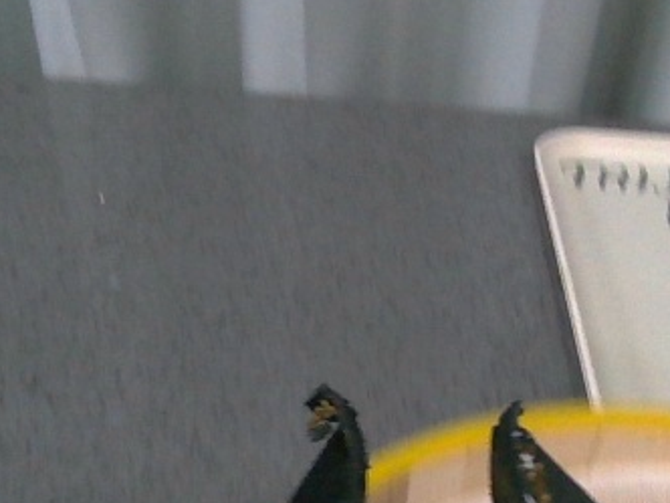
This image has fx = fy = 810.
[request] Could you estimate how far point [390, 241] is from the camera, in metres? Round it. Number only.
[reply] 0.41
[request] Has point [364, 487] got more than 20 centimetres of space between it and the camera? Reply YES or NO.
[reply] NO.
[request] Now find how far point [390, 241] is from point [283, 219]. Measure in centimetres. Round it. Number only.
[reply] 6
